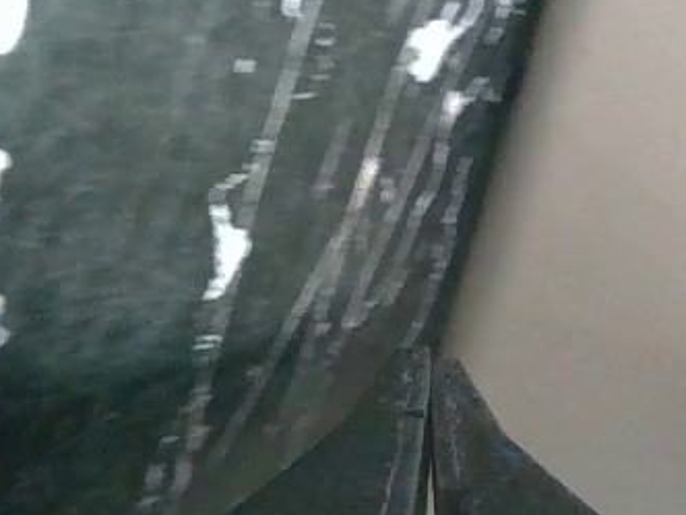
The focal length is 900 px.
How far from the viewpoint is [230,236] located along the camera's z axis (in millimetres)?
98

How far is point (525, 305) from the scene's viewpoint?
162 millimetres

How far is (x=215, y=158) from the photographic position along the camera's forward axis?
9.0 cm

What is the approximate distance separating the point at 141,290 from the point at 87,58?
2.5 cm

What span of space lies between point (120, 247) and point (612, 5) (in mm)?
97

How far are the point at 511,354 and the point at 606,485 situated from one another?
2.9cm

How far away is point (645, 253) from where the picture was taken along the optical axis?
0.15 m

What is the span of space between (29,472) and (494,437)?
0.05 m

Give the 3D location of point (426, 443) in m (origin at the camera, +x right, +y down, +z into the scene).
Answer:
(0.010, 0.022, 0.105)

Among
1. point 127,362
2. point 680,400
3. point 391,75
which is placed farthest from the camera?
point 680,400

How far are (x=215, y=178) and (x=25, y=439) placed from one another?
0.098ft

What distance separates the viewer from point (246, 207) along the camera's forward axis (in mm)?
98

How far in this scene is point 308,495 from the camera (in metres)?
0.09

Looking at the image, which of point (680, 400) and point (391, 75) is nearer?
point (391, 75)

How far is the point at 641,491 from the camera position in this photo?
0.15 metres

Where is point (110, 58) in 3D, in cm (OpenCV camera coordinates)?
(-1.8, -1.5, 7.2)

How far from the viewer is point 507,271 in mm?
163

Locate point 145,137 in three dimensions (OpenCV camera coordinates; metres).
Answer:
(-0.017, -0.010, 0.079)

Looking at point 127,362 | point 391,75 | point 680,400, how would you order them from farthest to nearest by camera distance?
point 680,400, point 391,75, point 127,362

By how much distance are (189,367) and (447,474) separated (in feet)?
0.10

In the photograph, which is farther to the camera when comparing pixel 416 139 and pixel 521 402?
pixel 521 402

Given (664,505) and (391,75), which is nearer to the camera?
(391,75)

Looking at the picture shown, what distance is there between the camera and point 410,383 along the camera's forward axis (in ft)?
0.40
